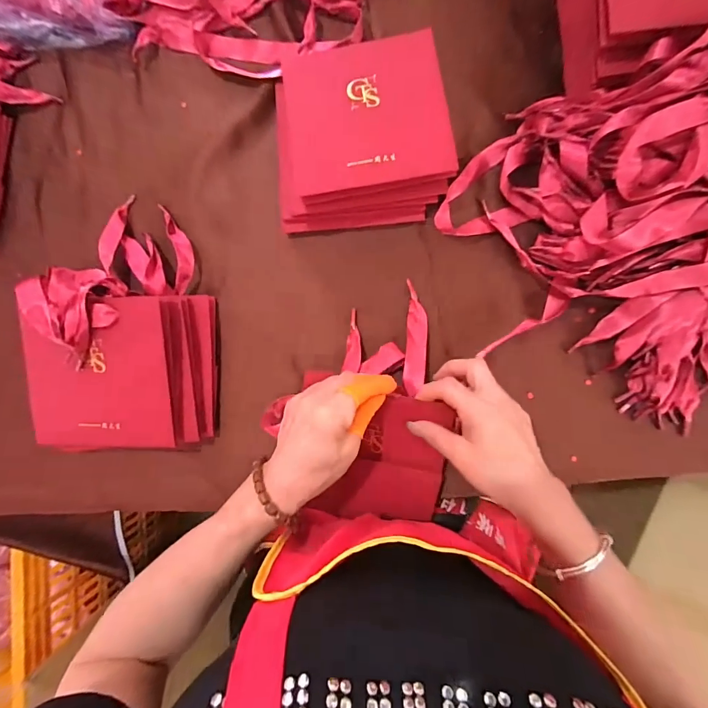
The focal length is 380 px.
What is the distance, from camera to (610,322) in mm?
353

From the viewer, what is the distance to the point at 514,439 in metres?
0.282

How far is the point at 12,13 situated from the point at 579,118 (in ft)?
1.822

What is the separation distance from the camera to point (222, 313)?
0.388 metres

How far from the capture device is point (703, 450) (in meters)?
0.356

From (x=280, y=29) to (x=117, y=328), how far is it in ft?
1.107

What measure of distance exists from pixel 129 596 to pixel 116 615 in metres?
0.015

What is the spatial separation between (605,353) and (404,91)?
0.983ft

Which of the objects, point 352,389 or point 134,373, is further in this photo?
point 134,373

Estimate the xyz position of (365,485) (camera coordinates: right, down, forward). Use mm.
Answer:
(11, 127, 366)

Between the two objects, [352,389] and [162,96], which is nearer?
[352,389]

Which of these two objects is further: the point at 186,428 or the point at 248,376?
the point at 248,376

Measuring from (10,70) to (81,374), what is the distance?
353mm

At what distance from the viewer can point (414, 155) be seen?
1.064 feet

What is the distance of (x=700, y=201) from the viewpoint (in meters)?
0.300

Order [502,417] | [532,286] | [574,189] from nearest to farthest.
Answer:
1. [502,417]
2. [574,189]
3. [532,286]

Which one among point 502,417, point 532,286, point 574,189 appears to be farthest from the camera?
point 532,286

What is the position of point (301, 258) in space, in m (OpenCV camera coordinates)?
(-0.054, -0.098, 0.391)

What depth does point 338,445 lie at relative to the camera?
0.286 meters

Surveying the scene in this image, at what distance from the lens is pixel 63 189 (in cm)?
39.9

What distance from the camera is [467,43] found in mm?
380

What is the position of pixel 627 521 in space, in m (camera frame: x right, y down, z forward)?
(0.451, 0.276, 0.626)

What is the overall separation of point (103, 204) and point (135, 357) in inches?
7.10
